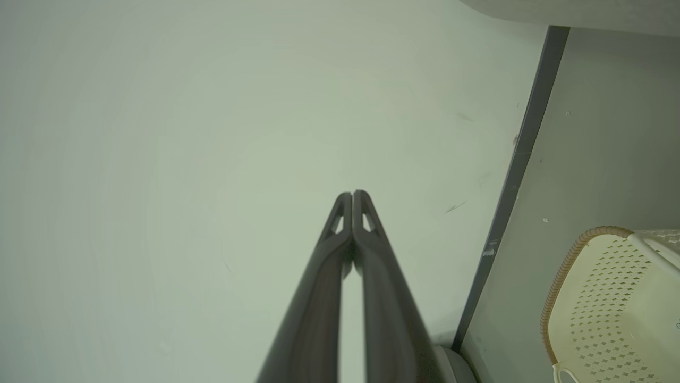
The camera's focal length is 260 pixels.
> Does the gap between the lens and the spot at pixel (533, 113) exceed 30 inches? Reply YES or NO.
NO
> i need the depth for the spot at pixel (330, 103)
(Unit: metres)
0.492 metres
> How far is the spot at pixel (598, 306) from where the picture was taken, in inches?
13.4 inches
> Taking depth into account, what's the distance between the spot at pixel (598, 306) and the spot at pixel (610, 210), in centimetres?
15.3 centimetres
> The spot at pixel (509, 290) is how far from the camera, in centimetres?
64.7 centimetres
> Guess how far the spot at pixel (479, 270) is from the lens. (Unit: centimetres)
69.1 centimetres
